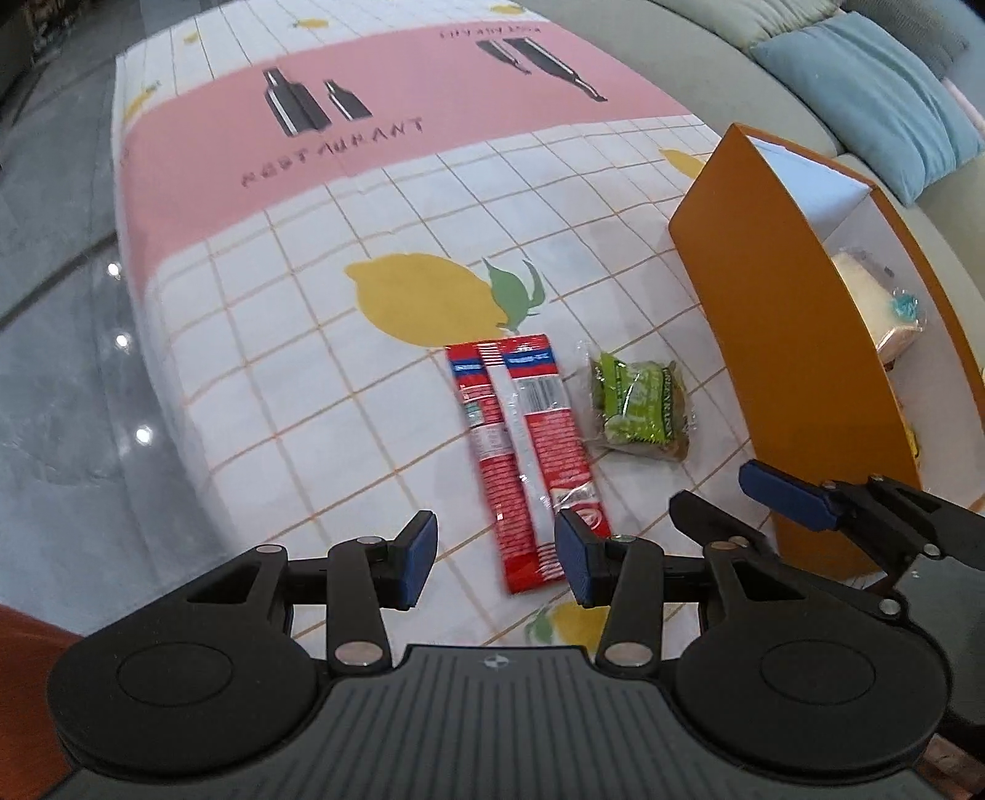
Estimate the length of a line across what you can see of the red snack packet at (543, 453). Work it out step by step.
Actual size ≈ 5.6 cm
Edges: (480, 470), (581, 444)
Apparent size = √((581 − 480)² + (470 − 444)²) = 104 px
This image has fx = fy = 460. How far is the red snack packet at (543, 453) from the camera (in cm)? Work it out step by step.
Distance = focal length × actual size ÷ apparent size = 460 × 5.6 ÷ 104 = 24.8 cm
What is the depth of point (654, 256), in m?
0.319
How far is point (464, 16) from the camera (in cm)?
47.4
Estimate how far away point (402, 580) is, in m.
0.100
